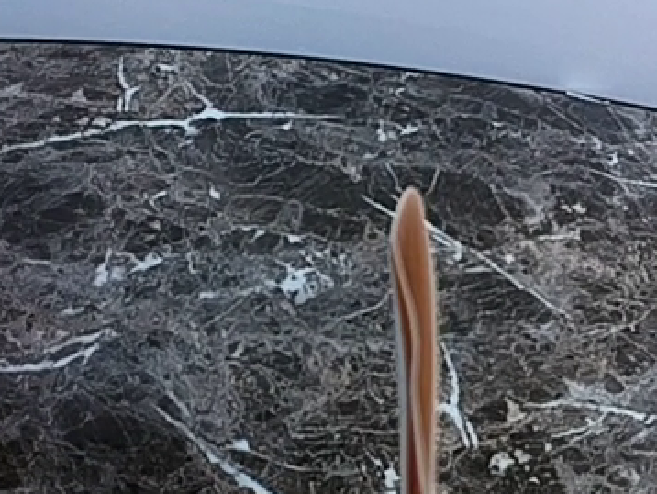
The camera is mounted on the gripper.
How much depth separates the spot at pixel [378, 386] from the spot at pixel [237, 76]? A rough figure will do. Use a full sentence.
How much farther the spot at pixel [237, 76] is than the spot at pixel [378, 386] from the camera: 0.16 meters.
Nearer to camera: the spot at pixel [149, 90], or the spot at pixel [120, 258]? Use a full sentence.
Of the spot at pixel [149, 90] and the spot at pixel [120, 258], the lower depth value goes to the spot at pixel [120, 258].
From where this photo was taken, how far away is the spot at pixel [558, 182]? A rough figure will do. Use a full sentence.
The distance between the lens and the spot at pixel [558, 182] is 0.52 meters.
